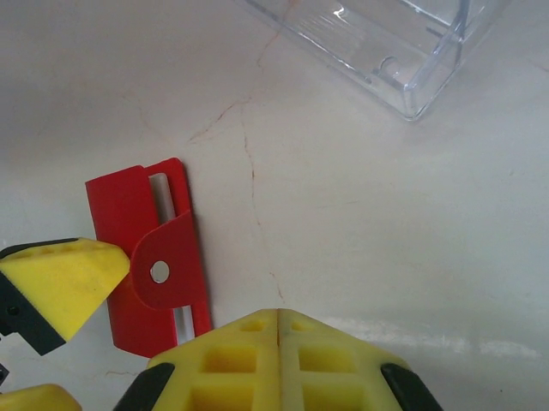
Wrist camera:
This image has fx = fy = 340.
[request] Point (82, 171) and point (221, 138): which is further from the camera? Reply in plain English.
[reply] Point (82, 171) lies farther out.
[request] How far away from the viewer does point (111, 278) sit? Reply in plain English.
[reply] Depth: 18.5 centimeters.
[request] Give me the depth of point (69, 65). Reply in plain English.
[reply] The depth is 23.2 centimeters.
